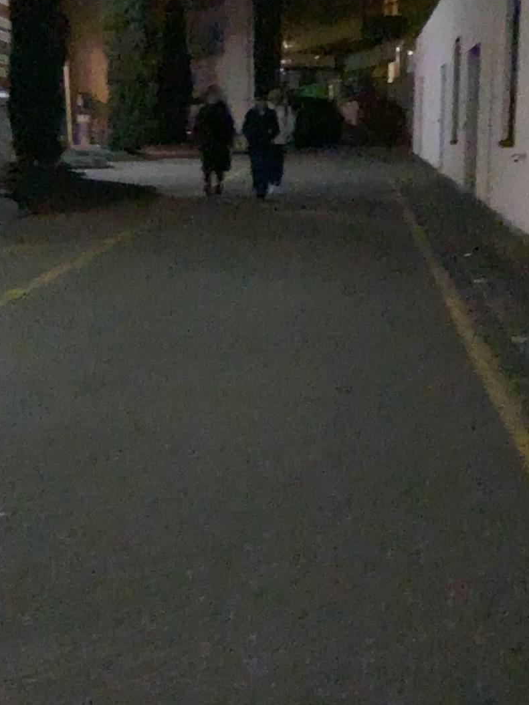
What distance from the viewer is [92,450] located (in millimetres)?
4280

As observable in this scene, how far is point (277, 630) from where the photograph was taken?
288cm

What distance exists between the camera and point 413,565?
3.34 meters

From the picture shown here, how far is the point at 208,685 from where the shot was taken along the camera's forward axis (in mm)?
2589

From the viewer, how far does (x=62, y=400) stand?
4.93 m

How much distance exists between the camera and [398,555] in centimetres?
341

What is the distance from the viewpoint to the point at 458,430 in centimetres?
469

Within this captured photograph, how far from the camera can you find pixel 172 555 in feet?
10.9
